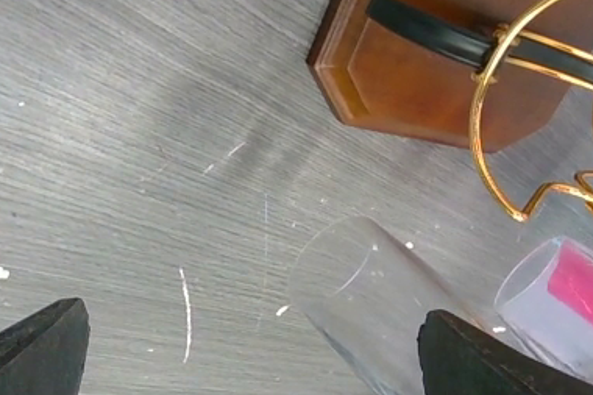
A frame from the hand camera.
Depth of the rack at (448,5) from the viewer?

30.4 cm.

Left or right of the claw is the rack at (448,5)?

Right.

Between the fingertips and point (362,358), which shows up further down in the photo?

Point (362,358).

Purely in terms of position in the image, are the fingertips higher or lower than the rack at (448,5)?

Lower.

